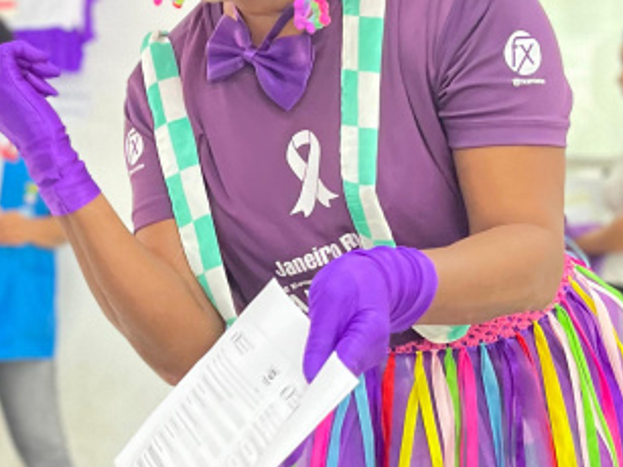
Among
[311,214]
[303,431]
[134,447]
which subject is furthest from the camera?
[311,214]

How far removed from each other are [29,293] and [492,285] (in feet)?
7.50

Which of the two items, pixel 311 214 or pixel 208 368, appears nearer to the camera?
pixel 208 368

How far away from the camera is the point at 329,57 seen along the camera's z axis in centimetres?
139

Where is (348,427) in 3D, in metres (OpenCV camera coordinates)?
(0.04, 0.20, 1.39)

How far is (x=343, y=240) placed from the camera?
4.56 ft

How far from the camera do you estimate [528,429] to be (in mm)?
1431

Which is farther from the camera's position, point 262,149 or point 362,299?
point 262,149

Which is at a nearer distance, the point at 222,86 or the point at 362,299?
the point at 362,299

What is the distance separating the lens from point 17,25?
360 cm

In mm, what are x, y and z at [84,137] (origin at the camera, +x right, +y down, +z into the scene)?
(-619, -264, 3617)

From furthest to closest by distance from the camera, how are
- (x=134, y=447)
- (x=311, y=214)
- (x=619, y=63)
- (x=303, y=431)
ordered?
(x=619, y=63) → (x=311, y=214) → (x=134, y=447) → (x=303, y=431)

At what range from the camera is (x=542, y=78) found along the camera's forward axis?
1339mm

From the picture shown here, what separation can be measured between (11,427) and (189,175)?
2.18 metres

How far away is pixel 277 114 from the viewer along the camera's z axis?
1.40 metres

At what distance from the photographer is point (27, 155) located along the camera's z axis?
1.35 meters

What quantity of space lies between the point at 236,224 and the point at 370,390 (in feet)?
0.74

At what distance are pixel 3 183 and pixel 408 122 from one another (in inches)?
87.1

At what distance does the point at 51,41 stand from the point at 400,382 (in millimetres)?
2401

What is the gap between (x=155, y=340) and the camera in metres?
1.39

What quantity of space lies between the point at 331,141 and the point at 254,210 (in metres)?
0.11

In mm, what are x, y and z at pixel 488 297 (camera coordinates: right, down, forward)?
(164, 61, 1299)

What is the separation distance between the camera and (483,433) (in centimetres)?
142
